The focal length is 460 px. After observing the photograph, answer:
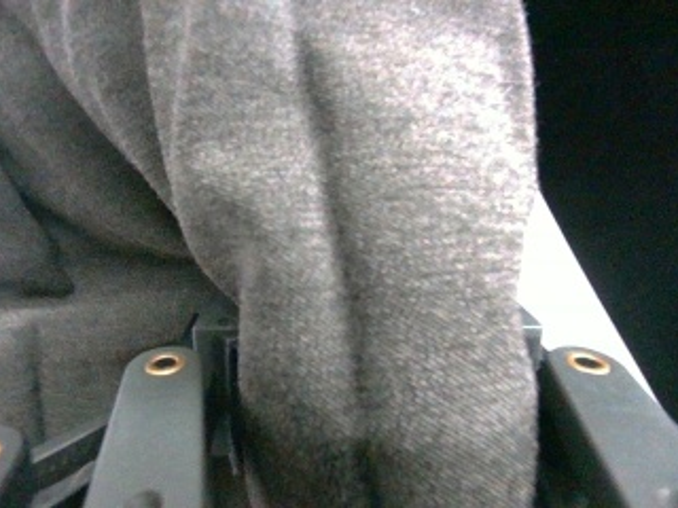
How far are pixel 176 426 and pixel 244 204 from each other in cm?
3.1

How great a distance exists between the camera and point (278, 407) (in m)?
0.062

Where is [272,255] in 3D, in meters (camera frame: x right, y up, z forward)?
(-0.009, 0.000, 0.060)

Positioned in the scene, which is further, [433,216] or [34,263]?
[34,263]

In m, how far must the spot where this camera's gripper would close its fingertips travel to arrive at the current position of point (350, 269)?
0.054

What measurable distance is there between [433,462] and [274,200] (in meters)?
0.039

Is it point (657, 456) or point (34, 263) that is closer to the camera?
point (657, 456)

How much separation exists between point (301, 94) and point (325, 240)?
0.020 metres

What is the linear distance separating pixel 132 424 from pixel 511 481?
5.0cm

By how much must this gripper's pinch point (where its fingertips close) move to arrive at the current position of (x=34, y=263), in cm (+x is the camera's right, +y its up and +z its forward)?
(-8.3, 0.5, 0.3)

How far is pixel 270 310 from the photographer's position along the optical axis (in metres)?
0.061

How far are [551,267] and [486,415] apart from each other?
404 mm

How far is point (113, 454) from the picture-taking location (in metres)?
0.055

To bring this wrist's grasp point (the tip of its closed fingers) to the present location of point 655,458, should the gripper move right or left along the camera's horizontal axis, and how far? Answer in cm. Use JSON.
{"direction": "right", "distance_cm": 3.5}

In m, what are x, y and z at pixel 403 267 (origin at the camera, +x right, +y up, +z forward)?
(0.008, -0.002, 0.059)

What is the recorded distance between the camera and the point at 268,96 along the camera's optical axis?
0.062 meters

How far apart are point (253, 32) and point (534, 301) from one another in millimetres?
370

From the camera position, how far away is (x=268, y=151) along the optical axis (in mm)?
62

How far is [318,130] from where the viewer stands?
6.2cm

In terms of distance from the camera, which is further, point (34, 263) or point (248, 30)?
point (34, 263)

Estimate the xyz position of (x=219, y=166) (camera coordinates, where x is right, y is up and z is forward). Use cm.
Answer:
(-1.6, 1.2, 6.1)

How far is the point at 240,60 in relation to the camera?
0.061 m

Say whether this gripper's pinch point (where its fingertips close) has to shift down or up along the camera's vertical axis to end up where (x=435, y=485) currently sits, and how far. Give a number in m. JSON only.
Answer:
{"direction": "down", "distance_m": 0.021}

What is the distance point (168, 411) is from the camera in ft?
0.206

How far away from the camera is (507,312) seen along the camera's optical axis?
0.205ft
